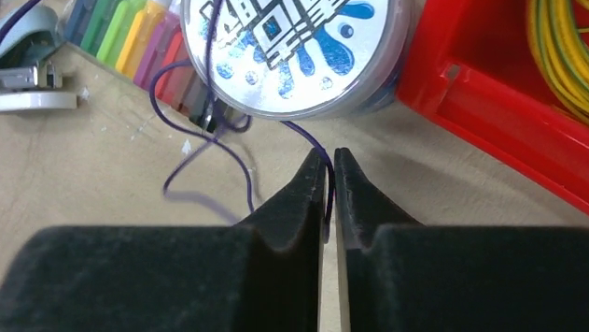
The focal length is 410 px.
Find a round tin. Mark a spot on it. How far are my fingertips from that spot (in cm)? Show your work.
Where the fingertips would meet: pixel (329, 155), depth ≈ 15.0 cm
Round tin: pixel (314, 27), depth ≈ 10.6 cm
Forward = object depth − fingertip depth = 10.6 − 15.0 = -4.4 cm
Right of the fingertips ≈ -0.4 cm
Down from the fingertips ≈ -3.8 cm
Straight-line distance = √(forward² + right² + down²) = √((-4.4)² + (-0.4)² + (-3.8)²) = 5.8 cm
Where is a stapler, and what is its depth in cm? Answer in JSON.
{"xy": [28, 79], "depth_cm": 20.5}
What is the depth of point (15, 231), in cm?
23.7
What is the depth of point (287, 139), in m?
0.18
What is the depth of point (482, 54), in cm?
15.1
